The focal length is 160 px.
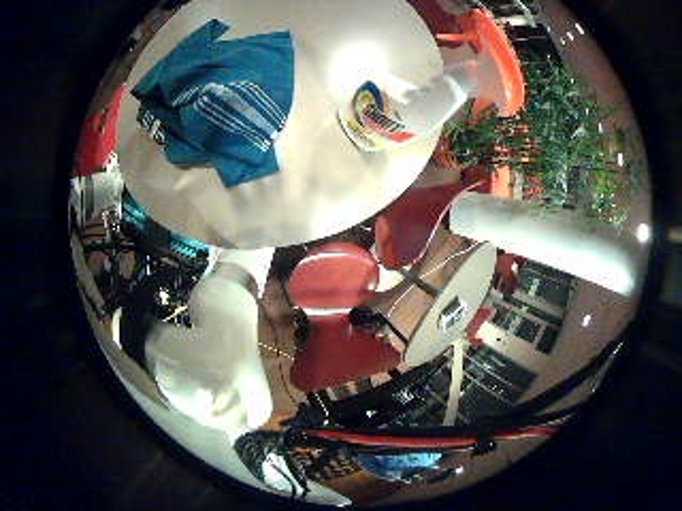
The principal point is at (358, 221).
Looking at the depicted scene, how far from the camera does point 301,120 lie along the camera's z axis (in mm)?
251

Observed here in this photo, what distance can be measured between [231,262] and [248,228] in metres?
0.066

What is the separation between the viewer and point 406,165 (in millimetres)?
366

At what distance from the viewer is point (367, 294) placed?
918 millimetres

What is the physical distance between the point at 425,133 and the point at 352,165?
0.524ft

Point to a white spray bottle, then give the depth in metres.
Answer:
(393, 107), 0.176 metres

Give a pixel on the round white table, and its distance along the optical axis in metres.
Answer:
(320,192), 0.290 metres

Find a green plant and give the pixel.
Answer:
[559,118]

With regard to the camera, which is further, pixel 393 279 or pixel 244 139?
pixel 393 279

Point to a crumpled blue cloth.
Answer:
[220,96]

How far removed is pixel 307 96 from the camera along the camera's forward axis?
0.245 meters

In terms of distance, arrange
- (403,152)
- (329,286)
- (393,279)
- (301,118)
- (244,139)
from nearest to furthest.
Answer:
(244,139) < (301,118) < (403,152) < (329,286) < (393,279)

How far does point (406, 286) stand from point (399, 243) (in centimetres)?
181.6

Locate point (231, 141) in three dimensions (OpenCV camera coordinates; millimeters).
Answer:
(-181, -98, 170)

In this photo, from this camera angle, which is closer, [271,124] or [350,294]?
[271,124]

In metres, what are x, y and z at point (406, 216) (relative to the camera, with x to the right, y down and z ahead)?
(0.176, 0.014, 0.630)

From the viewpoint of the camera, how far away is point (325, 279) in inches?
30.27

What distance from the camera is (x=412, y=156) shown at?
0.370 metres

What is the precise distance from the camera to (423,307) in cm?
237.8

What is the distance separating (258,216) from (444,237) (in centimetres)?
232.4

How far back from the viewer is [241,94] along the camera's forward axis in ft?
0.441
